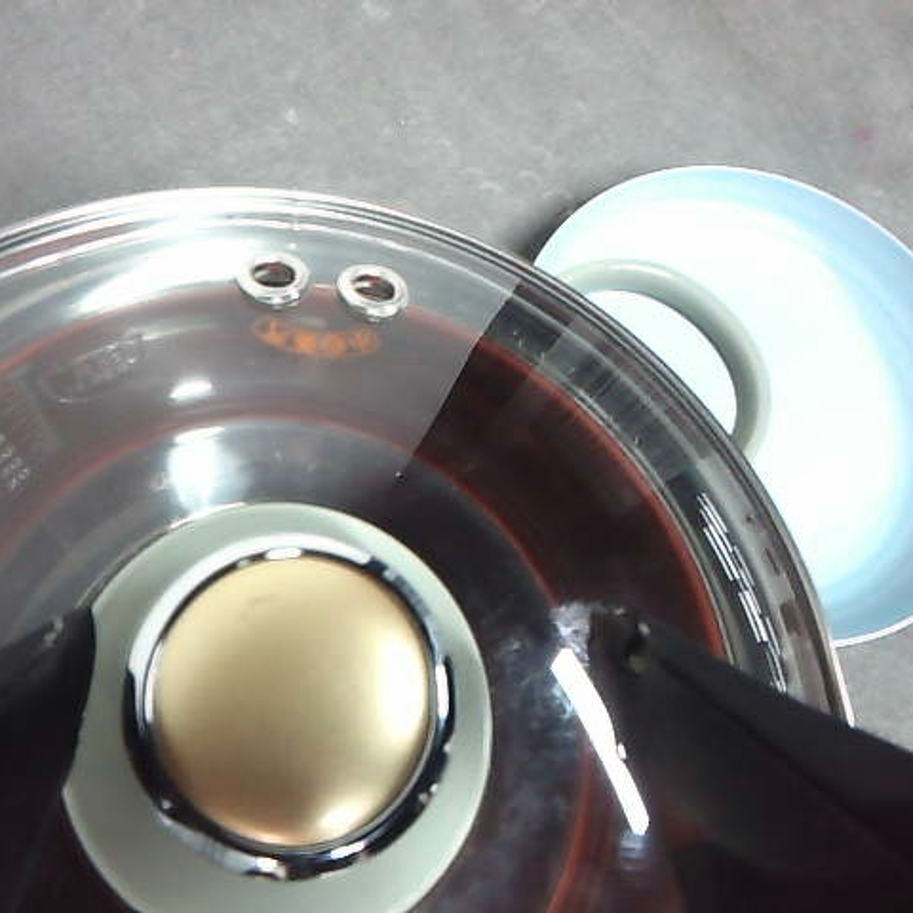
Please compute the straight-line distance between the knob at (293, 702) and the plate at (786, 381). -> 32.1 cm
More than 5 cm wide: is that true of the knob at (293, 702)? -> no
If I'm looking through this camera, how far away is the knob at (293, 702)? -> 11.6 cm
